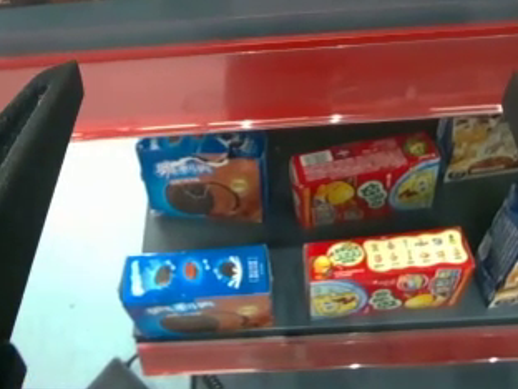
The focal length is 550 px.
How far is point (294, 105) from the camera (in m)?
0.231
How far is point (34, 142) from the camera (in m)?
0.100
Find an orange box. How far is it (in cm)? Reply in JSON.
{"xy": [405, 270], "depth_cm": 46.6}
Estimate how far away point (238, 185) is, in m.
0.557
